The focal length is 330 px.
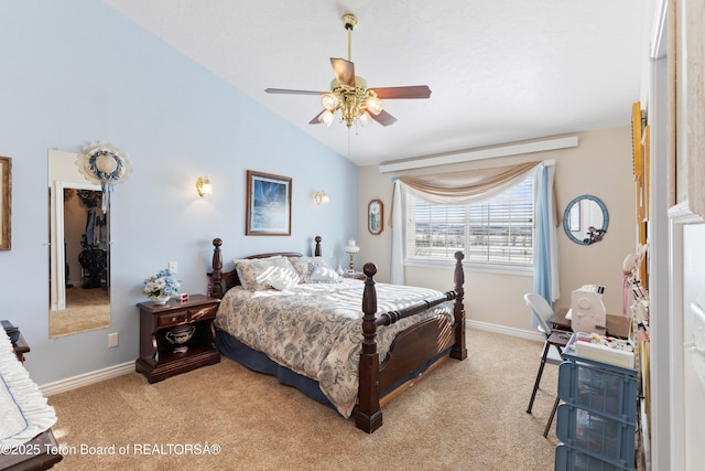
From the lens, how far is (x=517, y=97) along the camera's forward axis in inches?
125

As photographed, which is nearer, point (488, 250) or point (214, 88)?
point (214, 88)

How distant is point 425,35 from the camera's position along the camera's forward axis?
255cm

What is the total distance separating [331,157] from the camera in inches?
200

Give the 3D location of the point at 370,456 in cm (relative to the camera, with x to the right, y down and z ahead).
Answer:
(11, 130, 197)

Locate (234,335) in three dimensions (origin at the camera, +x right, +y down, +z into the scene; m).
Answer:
(-1.16, 0.98, 3.28)

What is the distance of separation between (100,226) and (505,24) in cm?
356

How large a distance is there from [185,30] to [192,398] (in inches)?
124

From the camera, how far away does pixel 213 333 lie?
3.34 metres

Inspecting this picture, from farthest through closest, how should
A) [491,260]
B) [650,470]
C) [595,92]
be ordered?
1. [491,260]
2. [595,92]
3. [650,470]

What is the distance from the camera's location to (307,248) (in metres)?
4.75

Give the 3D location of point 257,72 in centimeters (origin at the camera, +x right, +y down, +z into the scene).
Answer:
(-98, -168, 343)

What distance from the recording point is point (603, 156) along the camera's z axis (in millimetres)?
3539

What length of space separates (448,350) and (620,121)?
114 inches

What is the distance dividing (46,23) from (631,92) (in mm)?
4869

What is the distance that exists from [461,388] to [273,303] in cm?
177

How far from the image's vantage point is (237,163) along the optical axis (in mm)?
3879

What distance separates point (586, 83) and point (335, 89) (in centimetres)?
224

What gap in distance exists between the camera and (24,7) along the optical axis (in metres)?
2.51

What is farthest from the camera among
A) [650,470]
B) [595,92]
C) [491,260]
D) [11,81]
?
[491,260]

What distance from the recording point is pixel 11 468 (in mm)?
763

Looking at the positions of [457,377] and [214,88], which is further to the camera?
[214,88]

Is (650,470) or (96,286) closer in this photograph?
(650,470)
